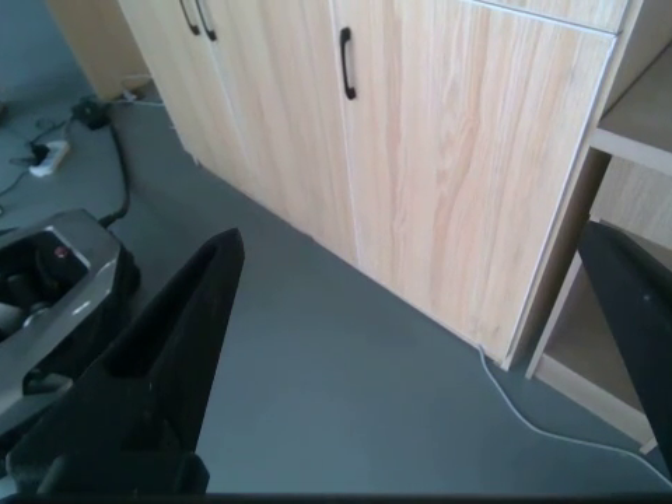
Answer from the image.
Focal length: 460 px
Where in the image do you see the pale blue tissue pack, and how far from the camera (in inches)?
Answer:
I don't see a pale blue tissue pack.
Estimate the real-world distance between the cabinet doors at [452, 126] and the point at [507, 370]. Tell me briefly.
Answer:
~22.1 inches
From where this photo was taken, how far away is the point at [452, 300]? Tell me briefly.
Answer:
The point at [452, 300] sits about 35.8 inches away.
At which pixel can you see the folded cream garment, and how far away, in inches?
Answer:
The camera can't see the folded cream garment from here.
Estimate the camera's range to the grey floor at [339, 366]. Tell me briefly.
Answer:
Roughly 39.7 inches.
